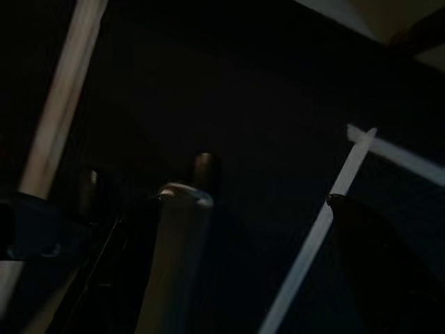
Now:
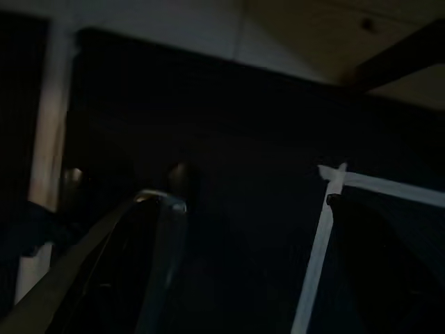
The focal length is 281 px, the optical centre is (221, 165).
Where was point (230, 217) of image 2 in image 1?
[244, 157]
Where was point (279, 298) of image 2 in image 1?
[275, 252]
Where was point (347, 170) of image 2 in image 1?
[375, 135]
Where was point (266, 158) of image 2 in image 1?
[295, 105]
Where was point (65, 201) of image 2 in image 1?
[84, 104]
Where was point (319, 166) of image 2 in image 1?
[348, 126]
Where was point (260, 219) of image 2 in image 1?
[274, 166]
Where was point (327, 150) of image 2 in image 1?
[359, 111]
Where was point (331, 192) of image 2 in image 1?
[353, 155]
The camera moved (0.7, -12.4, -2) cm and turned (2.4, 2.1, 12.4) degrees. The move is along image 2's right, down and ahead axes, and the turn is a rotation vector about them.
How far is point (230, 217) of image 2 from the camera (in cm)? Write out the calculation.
Same point in image 1: (244, 157)
Lens distortion: small
With the camera's turn undone = (244, 157) rotated by (-2.4, -2.1, -12.4) degrees = (233, 165)
Shift in y = 165 - 217 = -52 px
Pixels from centre = 165 - 165 = 0 px
Depth = (focal length * move down - pixels from centre * move ahead) / shift = (281 * (-12.4) - 0 * (-2)) / (-52) = (-3484.4 - 0) / (-52) = -3484.4 / (-52) = 67.0 cm
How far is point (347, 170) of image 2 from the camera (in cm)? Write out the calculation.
Same point in image 1: (375, 135)
Lens distortion: small
With the camera's turn undone = (375, 135) rotated by (-2.4, -2.1, -12.4) degrees = (353, 117)
Shift in y = 117 - 170 = -53 px
Pixels from centre = 117 - 165 = -48 px
Depth = (focal length * move down - pixels from centre * move ahead) / shift = (281 * (-12.4) - (-48) * (-2)) / (-53) = (-3484.4 - 96) / (-53) = -3580.4 / (-53) = 67.6 cm
